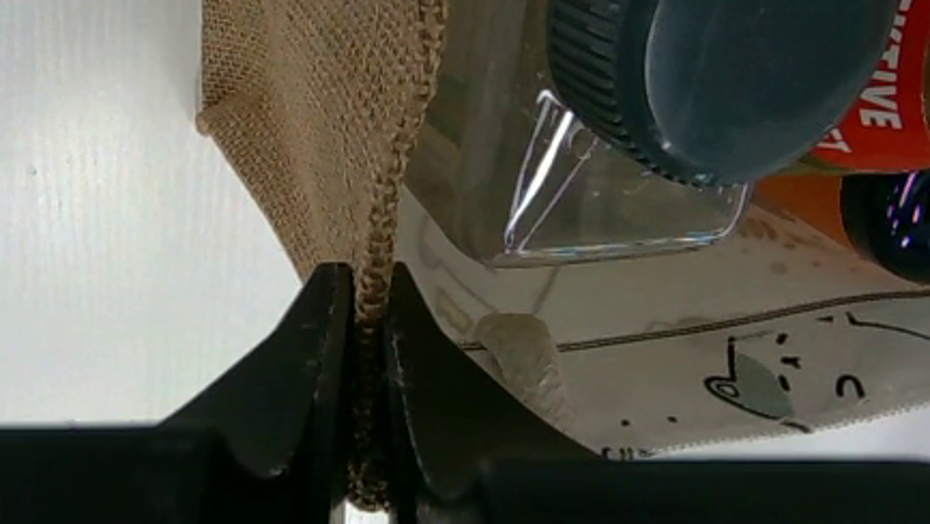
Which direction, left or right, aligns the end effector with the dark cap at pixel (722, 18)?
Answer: right
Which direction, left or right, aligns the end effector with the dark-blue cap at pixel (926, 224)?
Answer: right
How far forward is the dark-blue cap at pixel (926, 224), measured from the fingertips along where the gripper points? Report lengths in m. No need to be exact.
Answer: approx. 0.02 m
